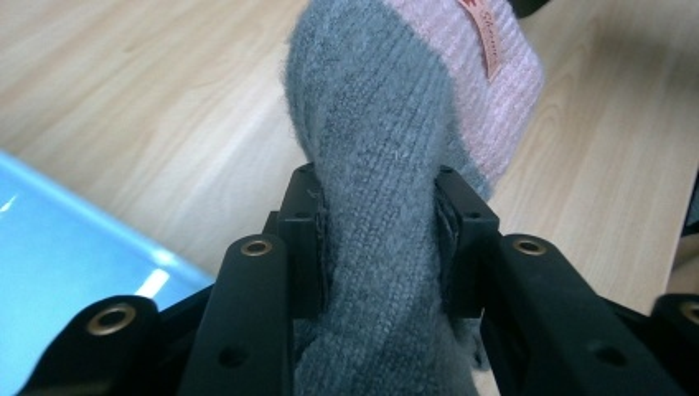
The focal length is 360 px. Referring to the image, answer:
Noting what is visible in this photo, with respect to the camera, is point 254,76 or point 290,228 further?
point 254,76

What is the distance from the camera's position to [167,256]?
216 millimetres

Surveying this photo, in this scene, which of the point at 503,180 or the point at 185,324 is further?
the point at 503,180

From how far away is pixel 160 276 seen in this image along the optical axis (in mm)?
212

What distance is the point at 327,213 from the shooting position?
0.09m

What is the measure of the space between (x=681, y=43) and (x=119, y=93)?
481 millimetres

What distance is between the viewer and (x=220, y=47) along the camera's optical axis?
0.28 m

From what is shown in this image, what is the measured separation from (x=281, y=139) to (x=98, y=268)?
0.450 ft

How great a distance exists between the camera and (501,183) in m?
0.26

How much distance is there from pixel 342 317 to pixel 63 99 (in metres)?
0.28

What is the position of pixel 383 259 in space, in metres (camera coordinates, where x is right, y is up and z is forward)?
(0.008, -0.015, 0.085)

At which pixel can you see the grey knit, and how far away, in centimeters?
(375, 190), 8.8 centimeters

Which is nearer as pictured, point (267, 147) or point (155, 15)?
point (267, 147)

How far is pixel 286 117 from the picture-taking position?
0.26 m

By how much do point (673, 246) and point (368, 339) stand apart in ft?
0.94

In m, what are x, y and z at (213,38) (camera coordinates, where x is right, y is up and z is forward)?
(-0.106, 0.125, 0.278)

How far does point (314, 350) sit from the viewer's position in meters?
0.09

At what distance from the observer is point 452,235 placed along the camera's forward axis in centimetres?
8.3

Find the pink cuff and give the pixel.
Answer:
(495,91)
